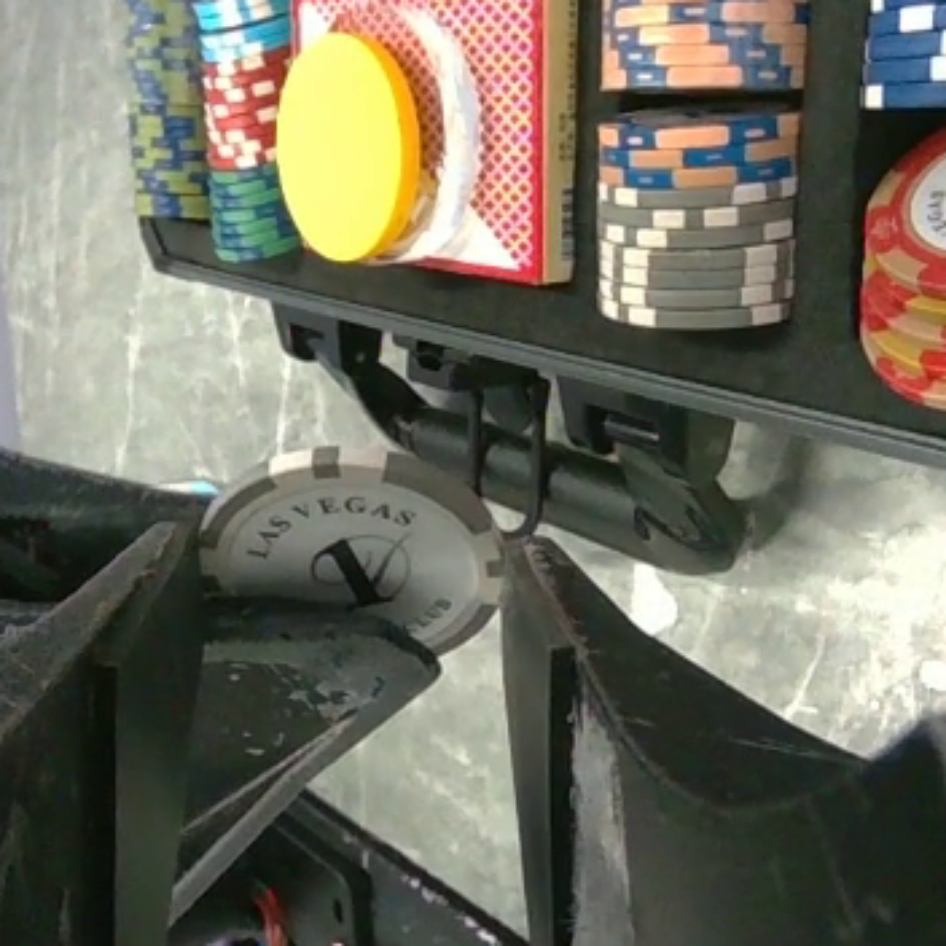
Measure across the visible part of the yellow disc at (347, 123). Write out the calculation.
Actual span ≈ 5.0 cm
Endpoints: (341, 32), (357, 263)
Apparent span = √((357 − 341)² + (263 − 32)²) = 232 px
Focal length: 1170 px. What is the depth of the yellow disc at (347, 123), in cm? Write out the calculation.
Depth = focal length × actual span / apparent span = 1170 × 5.0 / 232 = 25.2 cm
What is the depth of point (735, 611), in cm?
28.7
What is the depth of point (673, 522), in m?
0.263
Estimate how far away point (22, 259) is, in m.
0.664
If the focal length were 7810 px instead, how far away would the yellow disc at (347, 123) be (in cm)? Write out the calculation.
Depth = focal length × actual span / apparent span = 7810 × 5.0 / 232 = 168.3 cm
